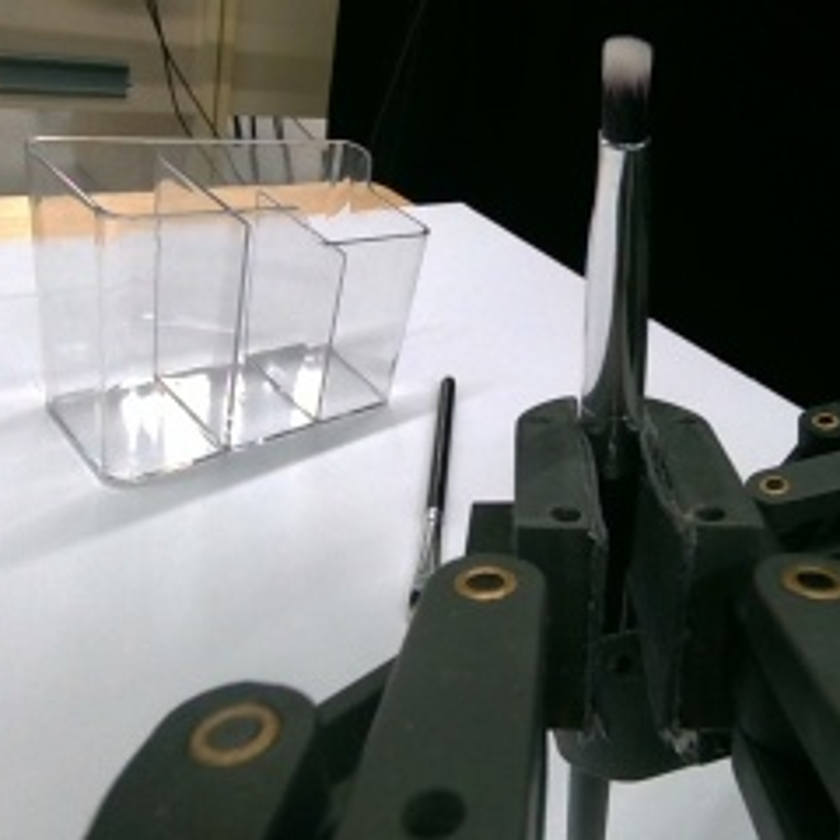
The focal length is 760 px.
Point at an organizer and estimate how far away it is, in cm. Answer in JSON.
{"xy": [225, 250], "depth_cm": 24.1}
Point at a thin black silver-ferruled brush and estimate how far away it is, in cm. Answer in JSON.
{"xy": [624, 180], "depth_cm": 8.6}
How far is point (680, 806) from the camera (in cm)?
22.5
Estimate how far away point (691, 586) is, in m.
0.079
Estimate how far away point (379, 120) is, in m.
1.406
